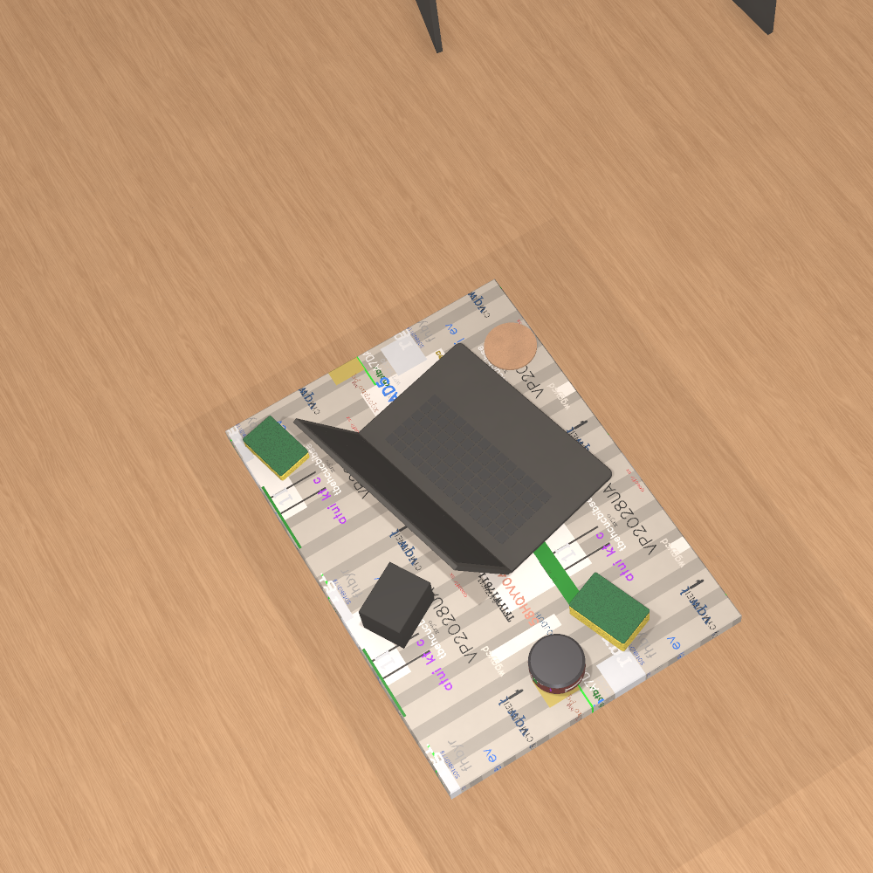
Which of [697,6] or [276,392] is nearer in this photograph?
[276,392]

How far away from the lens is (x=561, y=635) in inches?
109.79

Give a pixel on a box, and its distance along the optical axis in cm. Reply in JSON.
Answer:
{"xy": [396, 605], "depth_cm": 279.4}

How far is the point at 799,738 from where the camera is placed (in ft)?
10.968

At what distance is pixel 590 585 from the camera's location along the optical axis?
110.71 inches

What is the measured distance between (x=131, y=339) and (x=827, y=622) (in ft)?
4.922

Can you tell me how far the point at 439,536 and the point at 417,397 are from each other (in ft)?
1.101

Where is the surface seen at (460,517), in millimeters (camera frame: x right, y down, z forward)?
(37, 126, 2911)

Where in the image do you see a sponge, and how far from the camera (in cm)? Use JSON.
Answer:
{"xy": [276, 448], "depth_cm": 297.8}

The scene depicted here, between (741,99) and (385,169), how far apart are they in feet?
2.520

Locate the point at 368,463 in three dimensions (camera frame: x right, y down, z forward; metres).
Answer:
(-0.103, 0.042, 2.851)

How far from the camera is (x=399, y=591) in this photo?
9.197 ft

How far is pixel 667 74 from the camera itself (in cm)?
400.5

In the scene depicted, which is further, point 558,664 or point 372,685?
point 372,685

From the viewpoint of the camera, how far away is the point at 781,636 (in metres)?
3.429

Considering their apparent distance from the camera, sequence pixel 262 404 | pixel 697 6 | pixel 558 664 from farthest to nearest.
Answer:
pixel 697 6 > pixel 262 404 > pixel 558 664

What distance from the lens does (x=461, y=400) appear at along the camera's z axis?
3.001 m

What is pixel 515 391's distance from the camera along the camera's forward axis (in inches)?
118.08

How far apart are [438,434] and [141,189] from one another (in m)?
1.306
